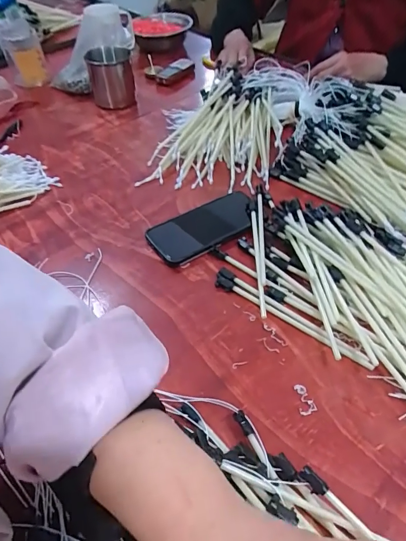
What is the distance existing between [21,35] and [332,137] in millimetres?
694

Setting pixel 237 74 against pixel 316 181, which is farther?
pixel 237 74

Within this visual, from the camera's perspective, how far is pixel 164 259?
47.9cm

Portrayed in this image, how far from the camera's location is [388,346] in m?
0.370

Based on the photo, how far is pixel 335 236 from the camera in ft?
1.529

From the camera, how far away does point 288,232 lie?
1.558ft

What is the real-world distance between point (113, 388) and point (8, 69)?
954mm

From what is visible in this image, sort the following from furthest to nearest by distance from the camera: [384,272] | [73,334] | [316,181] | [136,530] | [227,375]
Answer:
[316,181]
[384,272]
[227,375]
[73,334]
[136,530]

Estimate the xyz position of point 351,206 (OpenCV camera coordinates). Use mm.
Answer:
(216, -90, 541)

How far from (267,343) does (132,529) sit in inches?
10.09

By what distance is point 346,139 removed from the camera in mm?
580

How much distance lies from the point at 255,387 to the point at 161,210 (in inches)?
12.10

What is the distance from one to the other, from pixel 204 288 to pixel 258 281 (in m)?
0.067

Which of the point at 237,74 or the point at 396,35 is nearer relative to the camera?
the point at 237,74

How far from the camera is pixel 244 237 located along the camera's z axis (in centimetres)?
49.5

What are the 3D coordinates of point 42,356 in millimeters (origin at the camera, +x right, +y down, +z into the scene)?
(-83, 44, 183)

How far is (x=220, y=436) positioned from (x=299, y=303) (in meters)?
0.182

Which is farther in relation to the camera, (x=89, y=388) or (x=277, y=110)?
(x=277, y=110)

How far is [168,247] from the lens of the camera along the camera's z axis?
48.5 cm

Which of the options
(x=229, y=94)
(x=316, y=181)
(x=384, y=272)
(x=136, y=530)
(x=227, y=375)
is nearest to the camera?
(x=136, y=530)

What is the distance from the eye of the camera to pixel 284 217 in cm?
48.0

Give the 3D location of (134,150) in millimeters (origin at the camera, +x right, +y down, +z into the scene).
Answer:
(-119, -206, 667)

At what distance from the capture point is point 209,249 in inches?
19.05
